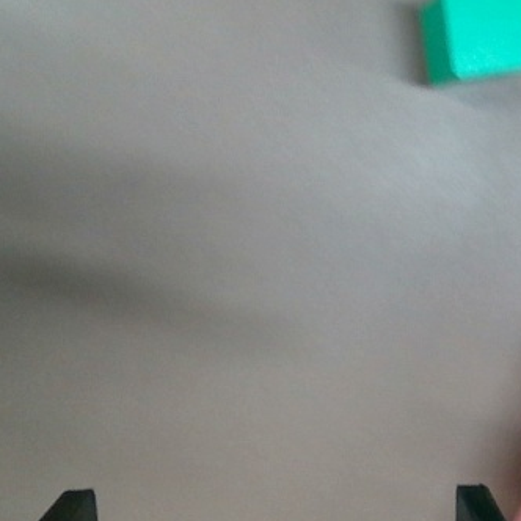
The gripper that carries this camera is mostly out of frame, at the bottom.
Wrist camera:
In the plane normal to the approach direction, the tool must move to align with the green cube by 0.101m to the right and 0.175m up.
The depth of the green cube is 0.329m.
